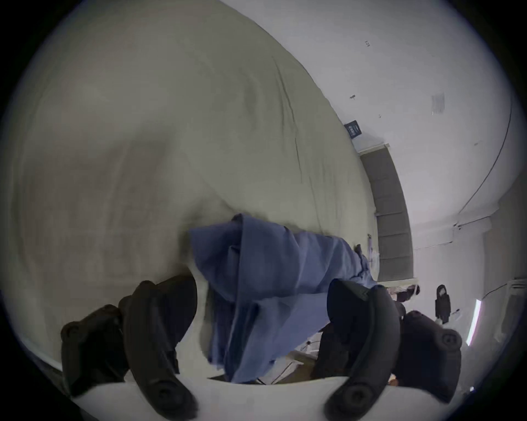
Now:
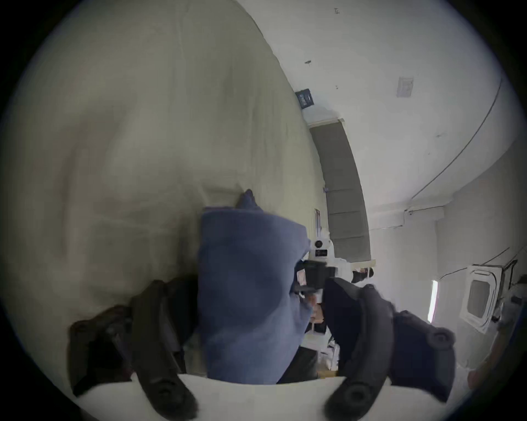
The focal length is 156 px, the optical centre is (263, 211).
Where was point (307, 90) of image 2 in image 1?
[355, 122]
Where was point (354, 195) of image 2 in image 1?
[401, 218]
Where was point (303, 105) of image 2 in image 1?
[353, 135]
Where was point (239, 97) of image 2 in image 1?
[330, 180]
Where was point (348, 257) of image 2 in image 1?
[394, 275]
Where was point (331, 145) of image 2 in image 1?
[380, 171]
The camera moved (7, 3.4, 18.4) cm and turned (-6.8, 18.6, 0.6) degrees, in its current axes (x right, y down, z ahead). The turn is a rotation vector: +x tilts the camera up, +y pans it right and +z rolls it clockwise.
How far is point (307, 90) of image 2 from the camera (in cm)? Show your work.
Match in image 1: (355, 122)
Lens distortion: too large to triangulate
Depth by eye ≈ 90.1 cm
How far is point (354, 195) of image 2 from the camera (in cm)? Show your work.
Match in image 1: (401, 218)
Lens distortion: too large to triangulate
Depth by eye ≈ 92.6 cm
